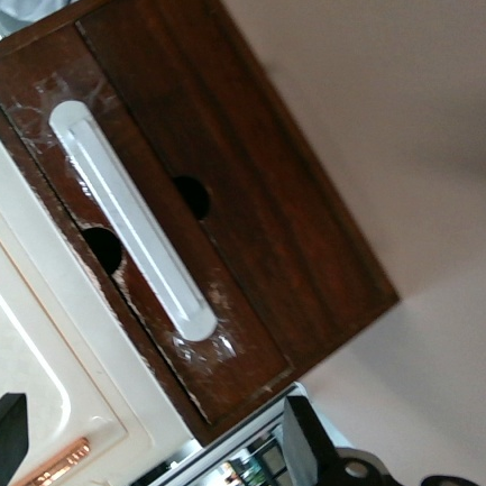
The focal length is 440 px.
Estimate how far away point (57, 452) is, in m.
0.326
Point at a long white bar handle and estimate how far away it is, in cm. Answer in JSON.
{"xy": [85, 144], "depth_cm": 30.0}
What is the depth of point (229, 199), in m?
0.352
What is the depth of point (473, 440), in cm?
41.8
